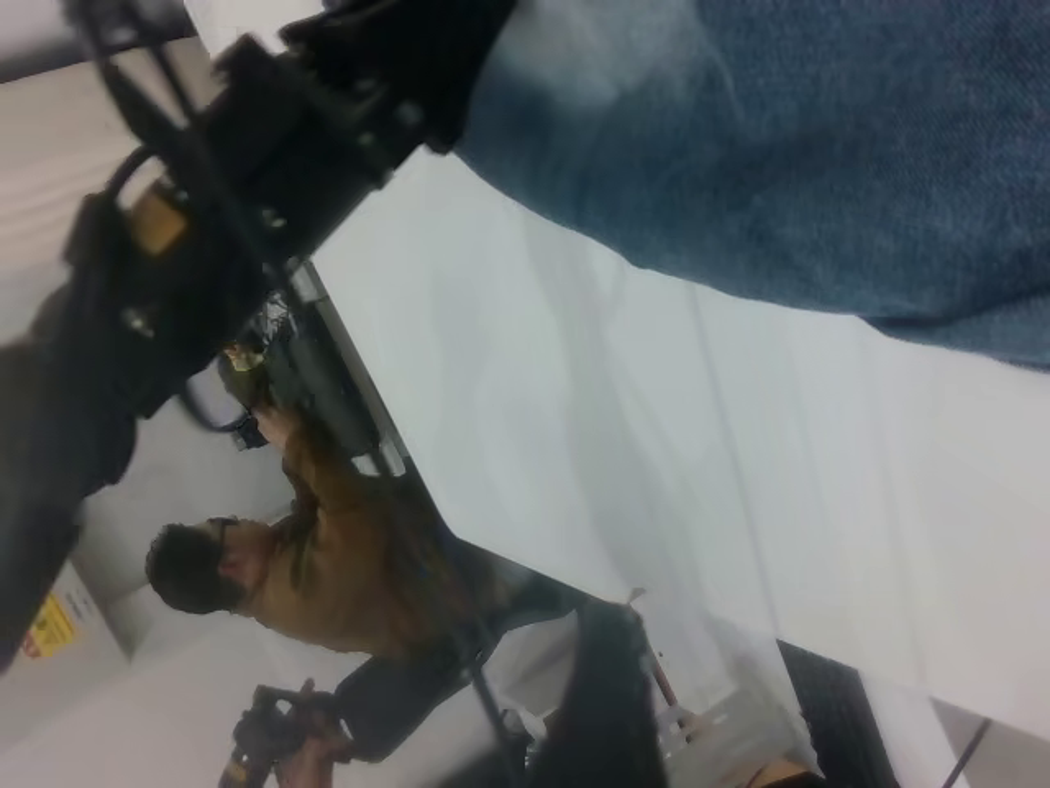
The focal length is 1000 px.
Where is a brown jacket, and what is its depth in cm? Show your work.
Position in the image: (358, 570)
Opposite edges: (326, 646), (411, 492)
Span in the image = √((411 − 326)² + (646 − 492)²) = 176 px
Actual span ≈ 42.2 cm
Depth = focal length × actual span / span in the image = 1000 × 42.2 / 176 = 239.8 cm
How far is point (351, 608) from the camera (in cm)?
226.2
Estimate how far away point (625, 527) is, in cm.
56.8
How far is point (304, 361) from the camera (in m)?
2.00
